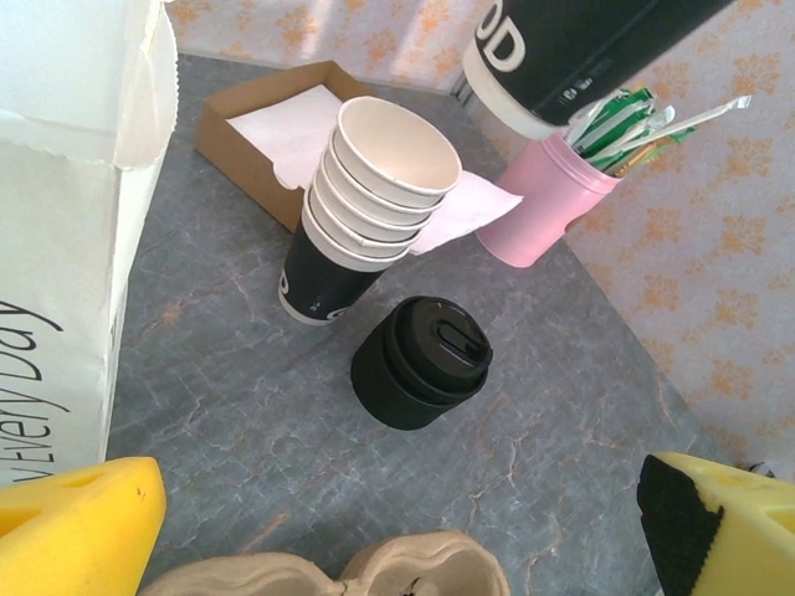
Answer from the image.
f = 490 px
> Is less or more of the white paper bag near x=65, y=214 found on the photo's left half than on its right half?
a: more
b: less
a
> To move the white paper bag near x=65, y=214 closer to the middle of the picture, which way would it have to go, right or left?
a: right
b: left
a
